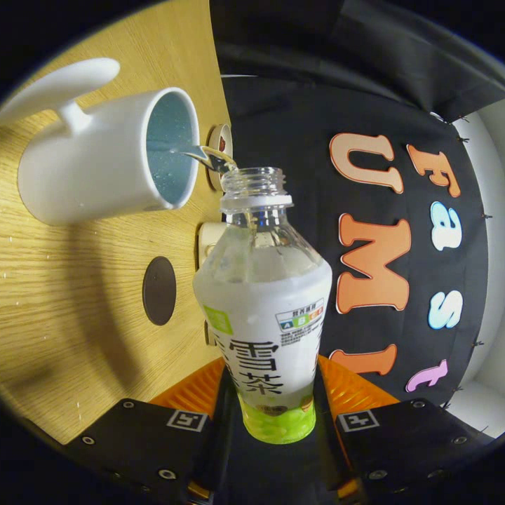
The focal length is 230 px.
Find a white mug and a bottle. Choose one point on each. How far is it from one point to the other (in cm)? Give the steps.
White mug: at (99, 170), depth ≈ 6.1 cm
Bottle: at (261, 285), depth ≈ 7.7 cm
Offset across the image ≈ 7.8 cm
Depth offset = 7.7 - 6.1 = 1.6 cm
Total distance = √(offset across the image² + depth offset²) = √(7.8² + 1.6²) = 8.0 cm
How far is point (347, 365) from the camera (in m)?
0.705
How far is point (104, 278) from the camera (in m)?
0.160
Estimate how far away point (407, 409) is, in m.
0.062
